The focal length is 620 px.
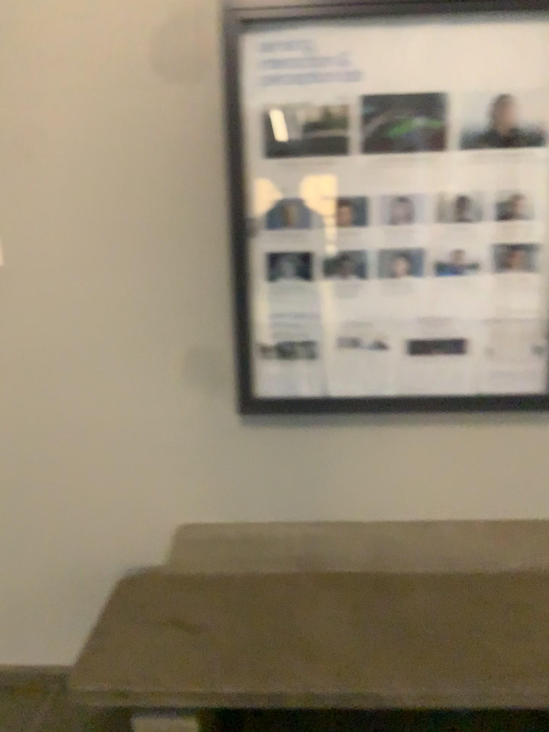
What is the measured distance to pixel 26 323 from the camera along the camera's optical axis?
1.88 m

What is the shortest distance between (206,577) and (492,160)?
151 centimetres

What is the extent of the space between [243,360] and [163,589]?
0.74 m

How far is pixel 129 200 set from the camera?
70.5 inches

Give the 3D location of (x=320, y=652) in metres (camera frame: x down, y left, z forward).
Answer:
(0.76, -0.12, 1.61)

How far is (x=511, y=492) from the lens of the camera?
195cm

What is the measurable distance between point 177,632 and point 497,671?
2.74 feet

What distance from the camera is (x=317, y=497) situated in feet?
6.52

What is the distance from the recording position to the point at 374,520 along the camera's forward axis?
198 cm

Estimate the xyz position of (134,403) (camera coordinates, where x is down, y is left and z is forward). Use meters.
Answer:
(0.14, 0.43, 1.94)

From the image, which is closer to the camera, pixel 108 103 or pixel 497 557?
pixel 108 103

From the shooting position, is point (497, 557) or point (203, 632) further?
point (497, 557)

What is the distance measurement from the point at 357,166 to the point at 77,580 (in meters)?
1.61

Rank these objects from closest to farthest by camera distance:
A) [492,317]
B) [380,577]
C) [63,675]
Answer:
[492,317] < [380,577] < [63,675]

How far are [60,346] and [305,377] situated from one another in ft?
2.48

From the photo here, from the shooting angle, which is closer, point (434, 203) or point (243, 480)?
point (434, 203)

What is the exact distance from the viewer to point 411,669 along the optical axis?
1543 millimetres

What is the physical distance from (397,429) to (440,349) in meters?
0.28

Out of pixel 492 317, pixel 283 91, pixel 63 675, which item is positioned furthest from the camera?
pixel 63 675

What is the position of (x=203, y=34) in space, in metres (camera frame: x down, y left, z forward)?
(-0.86, 0.19, 1.64)

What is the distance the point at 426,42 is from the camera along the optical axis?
162 centimetres

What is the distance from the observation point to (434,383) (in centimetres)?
183

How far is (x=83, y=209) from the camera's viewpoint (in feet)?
5.91
